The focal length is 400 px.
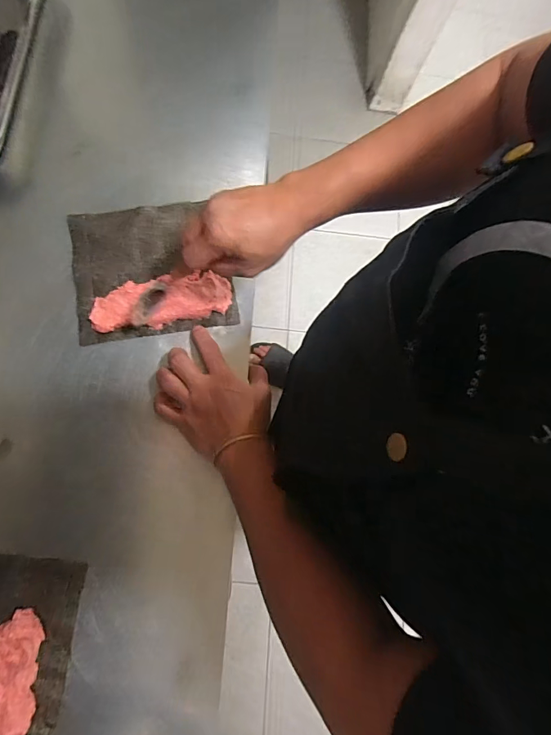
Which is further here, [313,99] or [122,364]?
[313,99]

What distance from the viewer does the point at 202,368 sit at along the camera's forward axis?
1.552 ft

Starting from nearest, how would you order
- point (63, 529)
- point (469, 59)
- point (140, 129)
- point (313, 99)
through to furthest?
point (63, 529) → point (140, 129) → point (313, 99) → point (469, 59)

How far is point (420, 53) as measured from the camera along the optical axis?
4.624 ft

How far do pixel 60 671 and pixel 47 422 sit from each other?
256 mm

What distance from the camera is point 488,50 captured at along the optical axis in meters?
2.038

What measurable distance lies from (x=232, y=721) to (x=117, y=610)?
0.984m

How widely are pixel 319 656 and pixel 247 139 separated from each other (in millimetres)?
620

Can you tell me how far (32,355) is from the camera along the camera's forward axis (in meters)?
0.472

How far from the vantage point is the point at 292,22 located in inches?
60.63

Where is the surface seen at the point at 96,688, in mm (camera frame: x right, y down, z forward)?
(-189, 330, 419)

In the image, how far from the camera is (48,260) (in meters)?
0.495

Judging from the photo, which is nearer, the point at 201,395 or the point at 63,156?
the point at 201,395

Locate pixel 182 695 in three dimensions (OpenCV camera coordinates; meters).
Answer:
(-0.105, 0.351, 0.443)

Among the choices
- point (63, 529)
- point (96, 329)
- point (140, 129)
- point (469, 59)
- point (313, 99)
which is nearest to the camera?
point (63, 529)

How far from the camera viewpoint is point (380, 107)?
1.573 metres

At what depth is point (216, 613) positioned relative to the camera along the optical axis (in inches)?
17.38

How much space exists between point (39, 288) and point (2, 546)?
0.300 meters

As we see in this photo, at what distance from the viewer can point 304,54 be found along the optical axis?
1556 mm

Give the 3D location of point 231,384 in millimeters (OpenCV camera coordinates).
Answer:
(-54, 17, 462)

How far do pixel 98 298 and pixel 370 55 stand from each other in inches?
66.97

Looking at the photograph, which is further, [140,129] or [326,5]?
[326,5]

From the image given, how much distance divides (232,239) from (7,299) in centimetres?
31.4
